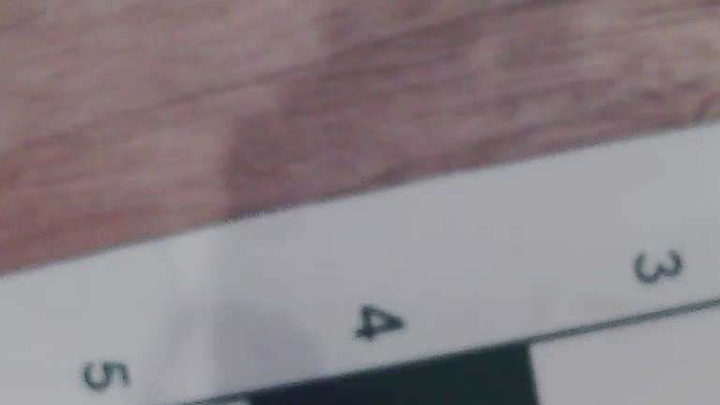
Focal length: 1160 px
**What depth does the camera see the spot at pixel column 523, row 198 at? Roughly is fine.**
6 inches.

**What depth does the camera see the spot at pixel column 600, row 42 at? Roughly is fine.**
6 inches.

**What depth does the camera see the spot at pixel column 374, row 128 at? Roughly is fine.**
6 inches.

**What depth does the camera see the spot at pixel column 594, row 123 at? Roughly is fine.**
6 inches.

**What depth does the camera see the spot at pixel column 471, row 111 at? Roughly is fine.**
6 inches.

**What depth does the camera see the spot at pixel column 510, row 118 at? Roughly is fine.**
6 inches.

